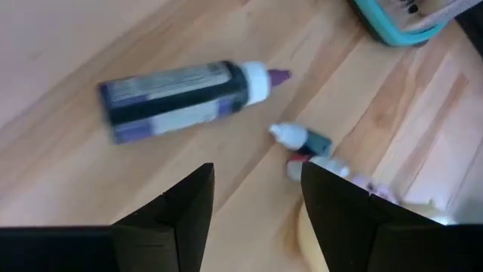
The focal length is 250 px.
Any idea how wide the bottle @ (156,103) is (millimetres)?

31 mm

